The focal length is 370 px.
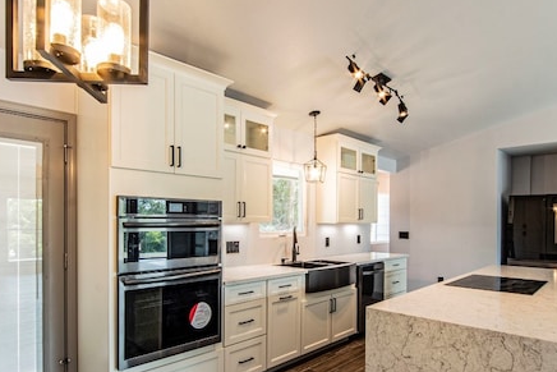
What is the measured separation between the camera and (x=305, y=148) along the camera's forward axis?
4.54 meters

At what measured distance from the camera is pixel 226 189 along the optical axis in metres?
3.24

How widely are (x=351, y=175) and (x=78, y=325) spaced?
3362 millimetres

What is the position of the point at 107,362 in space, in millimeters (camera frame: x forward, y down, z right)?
(2158, 1061, -1021)

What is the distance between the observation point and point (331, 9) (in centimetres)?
251

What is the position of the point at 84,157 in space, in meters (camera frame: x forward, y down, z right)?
(2.55, -0.18, -1.30)

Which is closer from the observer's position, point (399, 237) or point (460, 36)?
point (460, 36)

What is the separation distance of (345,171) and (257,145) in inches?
58.7

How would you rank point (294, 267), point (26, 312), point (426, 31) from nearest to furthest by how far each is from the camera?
1. point (26, 312)
2. point (426, 31)
3. point (294, 267)

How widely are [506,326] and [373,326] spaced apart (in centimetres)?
61

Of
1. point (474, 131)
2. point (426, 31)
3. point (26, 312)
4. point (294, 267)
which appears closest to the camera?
point (26, 312)

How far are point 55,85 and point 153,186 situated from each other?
960 millimetres

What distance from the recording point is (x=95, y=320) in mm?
2336

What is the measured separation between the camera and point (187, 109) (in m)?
2.63

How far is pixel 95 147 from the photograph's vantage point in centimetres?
243

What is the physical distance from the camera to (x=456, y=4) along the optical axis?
261 cm

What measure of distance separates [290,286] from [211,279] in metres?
0.90

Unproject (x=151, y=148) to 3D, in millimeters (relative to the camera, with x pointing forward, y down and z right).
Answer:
(2417, -228, -809)

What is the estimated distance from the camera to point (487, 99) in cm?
435

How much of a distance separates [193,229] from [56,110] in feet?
4.01

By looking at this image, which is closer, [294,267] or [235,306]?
[235,306]

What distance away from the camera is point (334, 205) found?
14.6 feet

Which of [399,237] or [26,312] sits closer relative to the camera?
[26,312]
